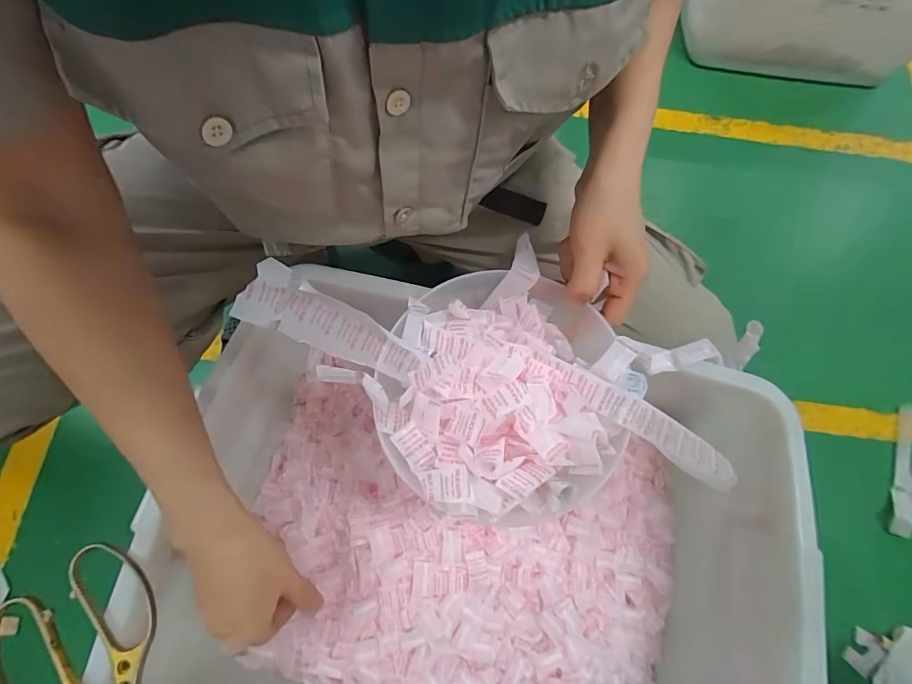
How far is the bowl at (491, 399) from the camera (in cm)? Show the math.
Edge pixels: (410, 300), (598, 491)
Physical span ≈ 19.9 cm
Span in the image = √((598 - 410)² + (491 - 300)²) = 268 px
Focal length ≈ 440 px
Distance from the camera = focal length · physical span / span in the image = 440 · 19.9 / 268 = 32.7 cm
